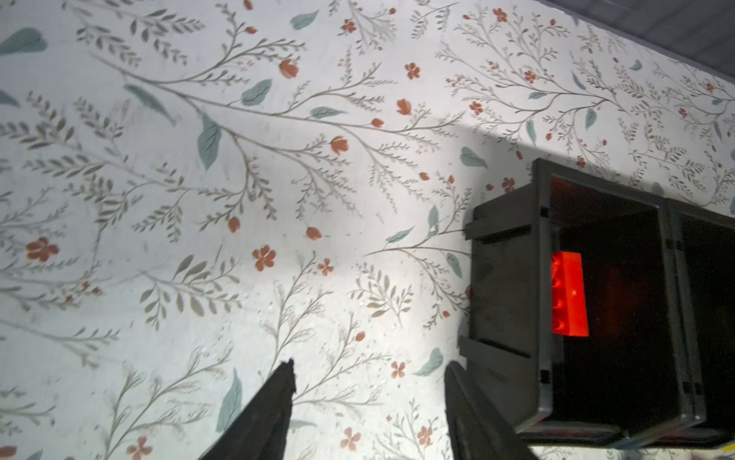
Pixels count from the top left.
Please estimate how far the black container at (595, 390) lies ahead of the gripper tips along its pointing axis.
6.9 centimetres.
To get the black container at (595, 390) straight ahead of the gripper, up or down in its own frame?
Down.
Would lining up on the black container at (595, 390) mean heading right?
Yep.
